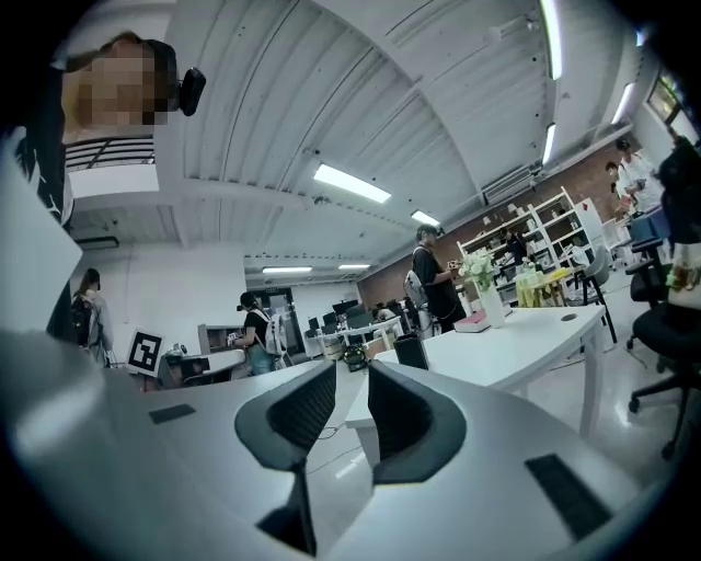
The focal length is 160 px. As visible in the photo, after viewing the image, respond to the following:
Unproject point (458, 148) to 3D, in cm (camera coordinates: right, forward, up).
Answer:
(152.6, 173.7, 186.7)

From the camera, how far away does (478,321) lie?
60.8 centimetres

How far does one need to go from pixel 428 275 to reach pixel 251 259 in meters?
3.622

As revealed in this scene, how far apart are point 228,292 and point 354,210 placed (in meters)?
2.626

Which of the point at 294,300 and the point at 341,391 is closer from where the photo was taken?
the point at 341,391

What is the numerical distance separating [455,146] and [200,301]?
180.86 inches

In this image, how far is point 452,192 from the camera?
3.099m

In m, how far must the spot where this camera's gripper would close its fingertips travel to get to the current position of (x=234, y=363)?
0.230

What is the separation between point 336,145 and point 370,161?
0.575m

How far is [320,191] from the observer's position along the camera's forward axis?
7.576 ft

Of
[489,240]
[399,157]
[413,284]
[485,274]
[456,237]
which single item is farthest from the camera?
[456,237]

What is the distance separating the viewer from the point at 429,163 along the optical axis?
2.228 meters

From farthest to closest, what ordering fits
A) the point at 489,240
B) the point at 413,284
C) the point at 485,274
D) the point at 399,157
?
the point at 489,240 → the point at 399,157 → the point at 413,284 → the point at 485,274

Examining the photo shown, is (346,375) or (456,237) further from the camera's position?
(456,237)

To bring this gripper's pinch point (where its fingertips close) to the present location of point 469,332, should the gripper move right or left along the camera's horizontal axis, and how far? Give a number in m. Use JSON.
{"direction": "right", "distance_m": 0.560}

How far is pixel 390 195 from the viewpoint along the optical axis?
2235mm

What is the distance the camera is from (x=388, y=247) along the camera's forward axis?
15.454 feet

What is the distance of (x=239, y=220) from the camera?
227.0 centimetres

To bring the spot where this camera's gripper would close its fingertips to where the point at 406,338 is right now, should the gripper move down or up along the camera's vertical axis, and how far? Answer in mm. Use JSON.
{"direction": "down", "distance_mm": 148}

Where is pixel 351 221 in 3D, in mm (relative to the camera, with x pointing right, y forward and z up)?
(-2, 3347, 1206)

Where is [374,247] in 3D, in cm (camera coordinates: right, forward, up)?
(66.5, 471.5, 94.2)

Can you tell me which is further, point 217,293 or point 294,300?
point 294,300

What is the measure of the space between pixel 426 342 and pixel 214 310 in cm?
281.9

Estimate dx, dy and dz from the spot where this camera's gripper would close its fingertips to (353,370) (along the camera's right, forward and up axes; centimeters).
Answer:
(4.6, 277.5, -167.0)

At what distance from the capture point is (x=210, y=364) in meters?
0.185

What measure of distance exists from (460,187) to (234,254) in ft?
15.632

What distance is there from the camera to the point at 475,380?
293 mm
